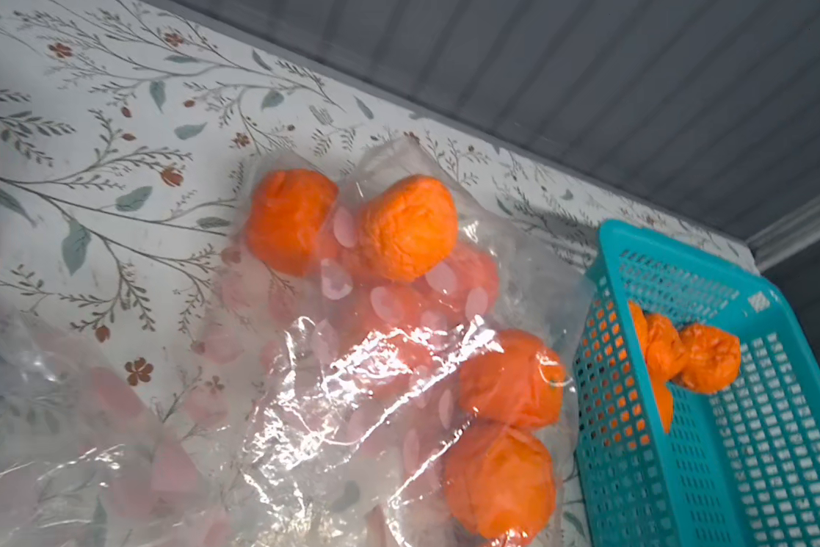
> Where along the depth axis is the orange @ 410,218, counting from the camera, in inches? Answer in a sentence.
The picture puts the orange @ 410,218 at a depth of 11.7 inches.
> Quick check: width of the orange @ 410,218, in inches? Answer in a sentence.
Width-wise, the orange @ 410,218 comes in at 2.5 inches.
